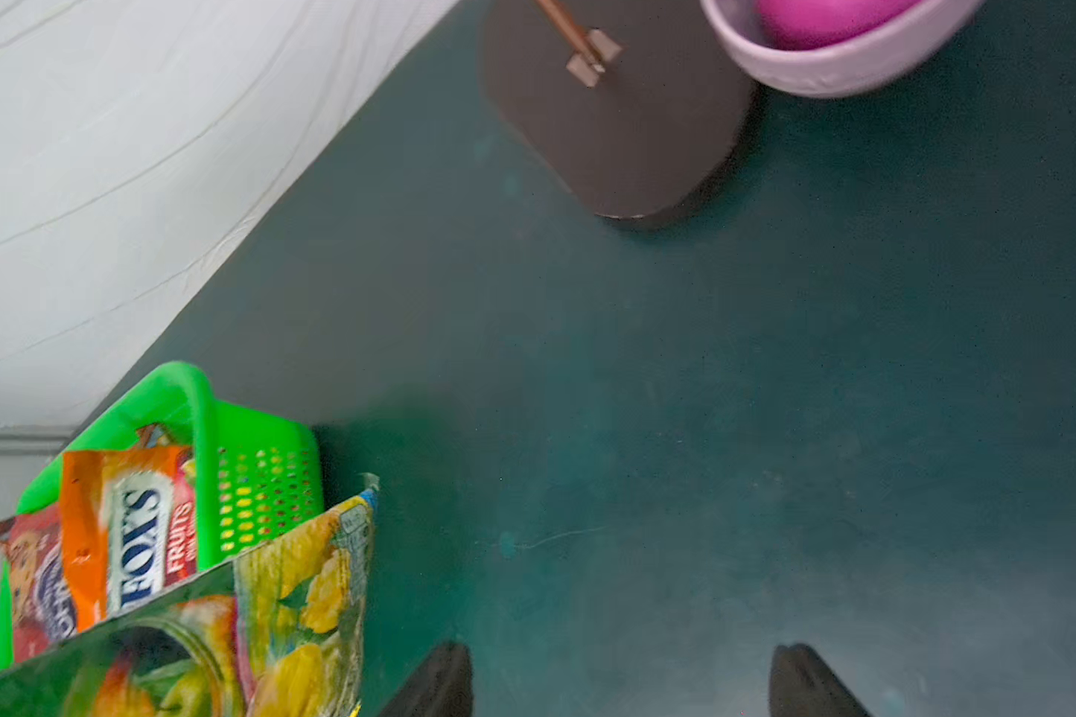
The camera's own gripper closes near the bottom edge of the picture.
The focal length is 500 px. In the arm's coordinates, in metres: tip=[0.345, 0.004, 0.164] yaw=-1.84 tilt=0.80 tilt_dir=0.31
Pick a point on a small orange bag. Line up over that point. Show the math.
Small orange bag: pixel (128, 528)
Going straight down, the gripper lands at: (775, 574)
Error right in the image ~ -0.416 m
Error up in the image ~ 0.007 m
Image right, in the arm's axes = (cos(yaw), sin(yaw)) = (cos(-1.84), sin(-1.84)) = (-0.266, -0.964)
Image up, in the arm's axes = (-sin(yaw), cos(yaw)) = (0.964, -0.266)
Move = error right * image right + error up * image up = -0.416 * (-0.266, -0.964) + 0.007 * (0.964, -0.266) = (0.117, 0.399) m
Goal = tip + move = (0.345, 0.004) + (0.117, 0.399) = (0.462, 0.403) m
Distance to move = sqrt(0.117**2 + 0.399**2) = 0.416 m
Lined up before moving (within 0.02 m)? 0.416 >= 0.02, so no
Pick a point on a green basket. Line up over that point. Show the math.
Green basket: pixel (190, 396)
Going straight down, the gripper lands at: (775, 574)
Error right in the image ~ -0.344 m
Error up in the image ~ 0.088 m
Image right, in the arm's axes = (cos(yaw), sin(yaw)) = (cos(-1.84), sin(-1.84)) = (-0.266, -0.964)
Image up, in the arm's axes = (-sin(yaw), cos(yaw)) = (0.964, -0.266)
Move = error right * image right + error up * image up = -0.344 * (-0.266, -0.964) + 0.088 * (0.964, -0.266) = (0.176, 0.308) m
Goal = tip + move = (0.345, 0.004) + (0.176, 0.308) = (0.521, 0.312) m
Distance to move = sqrt(0.176**2 + 0.308**2) = 0.355 m
Lined up before moving (within 0.02 m)? 0.355 >= 0.02, so no
